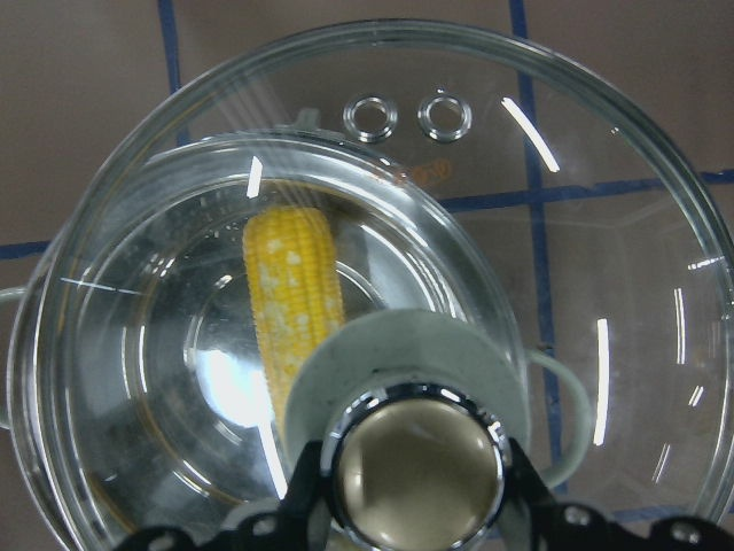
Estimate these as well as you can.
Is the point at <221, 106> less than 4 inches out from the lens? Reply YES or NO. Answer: NO
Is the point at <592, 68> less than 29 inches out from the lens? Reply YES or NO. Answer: YES
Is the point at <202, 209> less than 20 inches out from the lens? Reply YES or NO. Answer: YES
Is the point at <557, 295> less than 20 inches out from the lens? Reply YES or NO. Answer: YES
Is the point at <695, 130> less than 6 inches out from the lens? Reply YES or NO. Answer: NO
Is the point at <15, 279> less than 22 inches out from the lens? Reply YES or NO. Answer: YES
